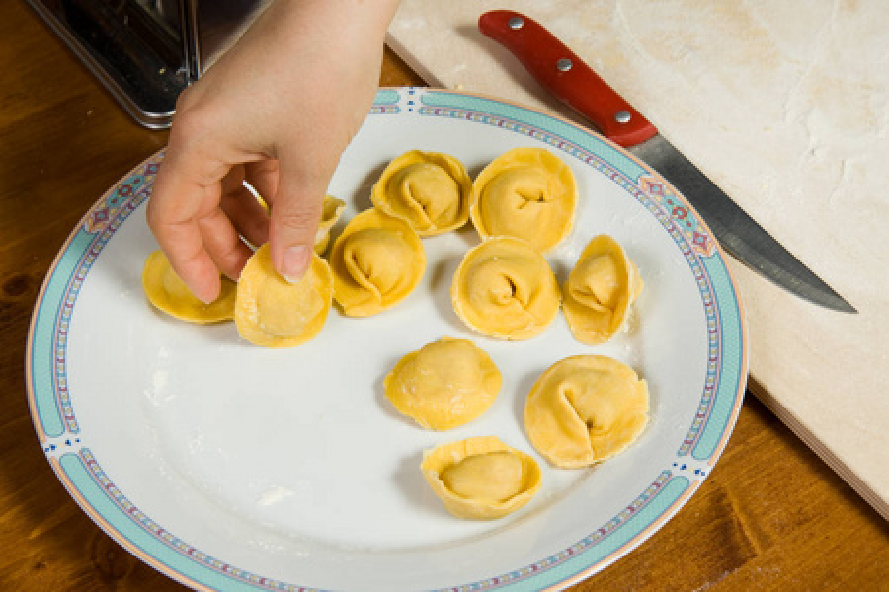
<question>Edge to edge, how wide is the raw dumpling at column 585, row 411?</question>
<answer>about 50 mm</answer>
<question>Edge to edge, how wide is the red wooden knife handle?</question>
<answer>about 20 mm</answer>
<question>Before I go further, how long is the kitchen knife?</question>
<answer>about 213 mm</answer>
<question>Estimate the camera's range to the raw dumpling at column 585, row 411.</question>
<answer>about 641 mm</answer>
